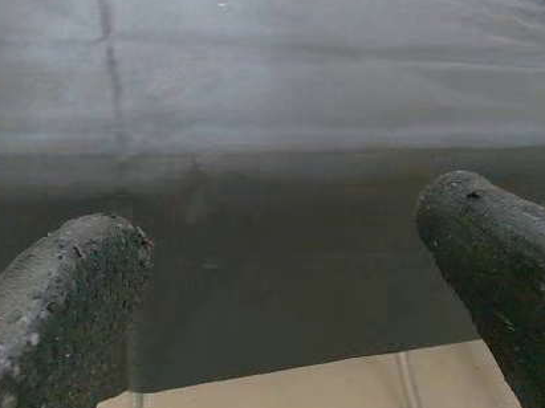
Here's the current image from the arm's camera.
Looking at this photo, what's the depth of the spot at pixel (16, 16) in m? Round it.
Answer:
0.22
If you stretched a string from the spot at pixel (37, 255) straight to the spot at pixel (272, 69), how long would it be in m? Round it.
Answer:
0.16
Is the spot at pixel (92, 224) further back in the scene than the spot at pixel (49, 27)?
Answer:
No.
